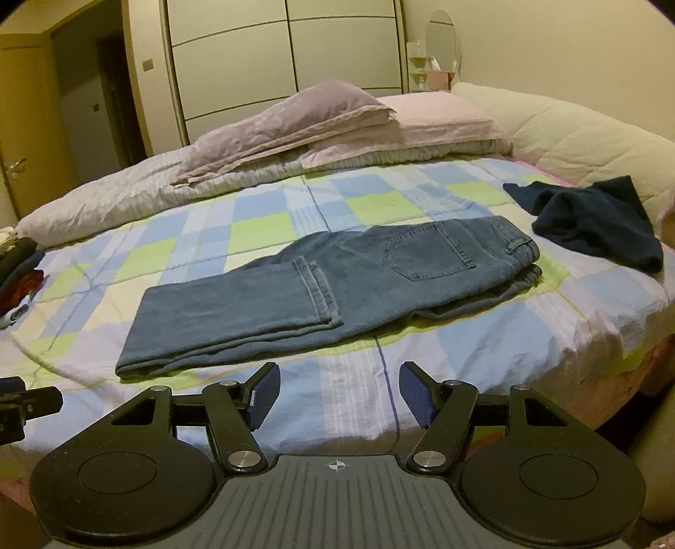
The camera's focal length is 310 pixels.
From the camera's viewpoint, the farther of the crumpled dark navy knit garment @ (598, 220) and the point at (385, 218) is the point at (385, 218).
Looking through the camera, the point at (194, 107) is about 1746 millimetres away.
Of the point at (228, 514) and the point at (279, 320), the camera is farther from the point at (279, 320).
